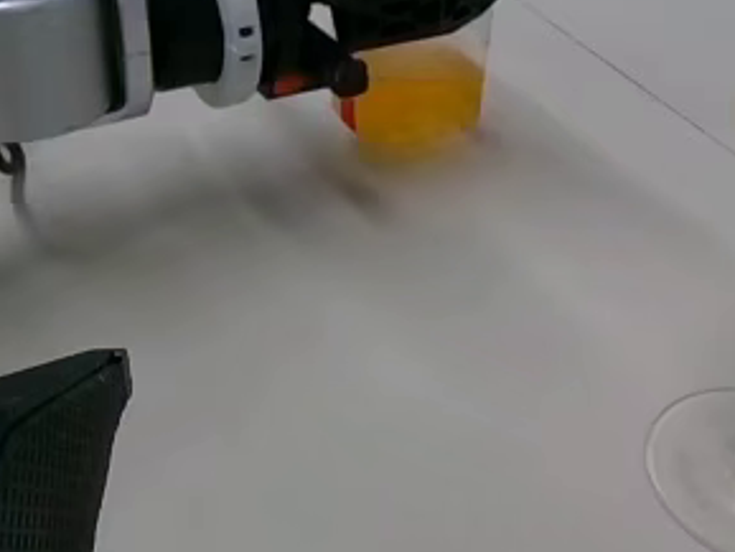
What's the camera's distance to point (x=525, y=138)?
It's 44.2 centimetres away.
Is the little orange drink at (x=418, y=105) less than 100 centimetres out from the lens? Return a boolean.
true
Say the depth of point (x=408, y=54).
It's roughly 39.0 centimetres from the lens.
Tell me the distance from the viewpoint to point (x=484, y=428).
31.1 centimetres, roughly.
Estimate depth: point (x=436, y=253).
Around 38.0 centimetres.
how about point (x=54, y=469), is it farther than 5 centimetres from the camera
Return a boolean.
true
